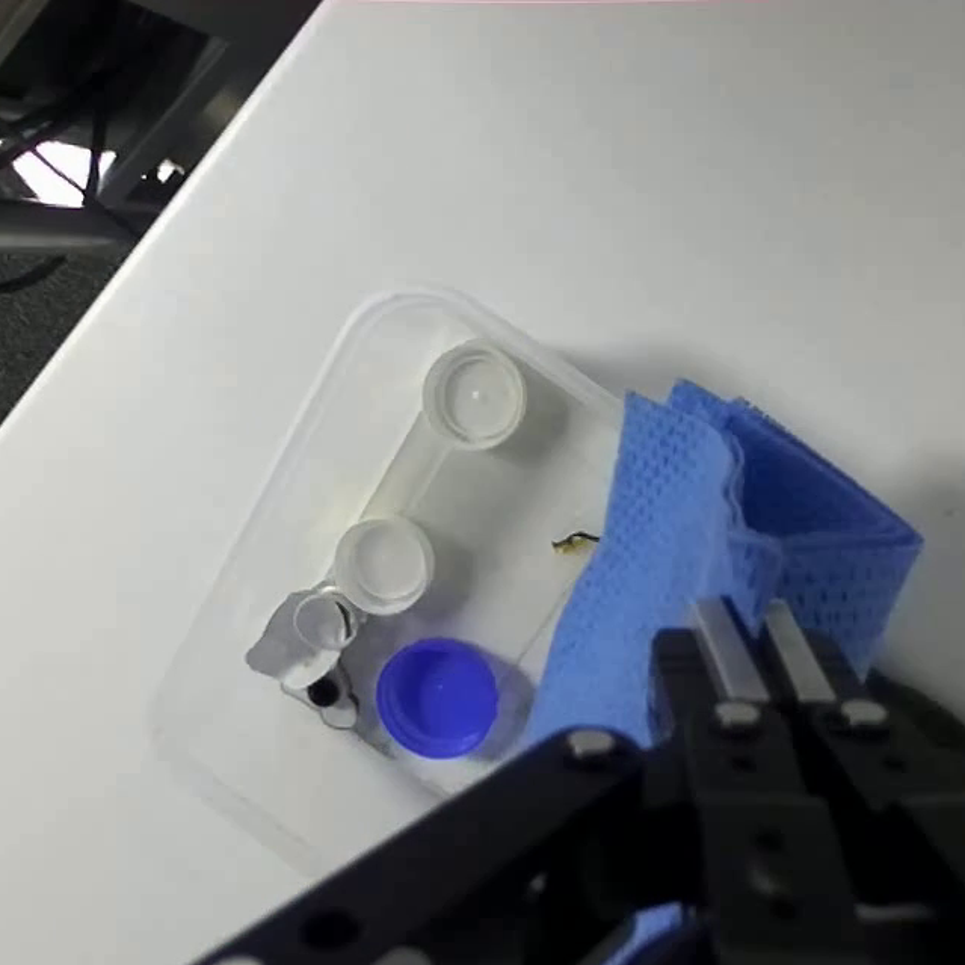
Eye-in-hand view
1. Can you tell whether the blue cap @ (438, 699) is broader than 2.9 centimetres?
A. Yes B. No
A.
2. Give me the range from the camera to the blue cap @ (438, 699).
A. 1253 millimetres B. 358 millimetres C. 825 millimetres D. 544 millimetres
B.
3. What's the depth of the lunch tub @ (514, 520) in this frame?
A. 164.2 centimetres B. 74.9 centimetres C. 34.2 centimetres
C.
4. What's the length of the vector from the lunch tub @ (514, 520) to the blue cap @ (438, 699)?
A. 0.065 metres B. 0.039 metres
A.
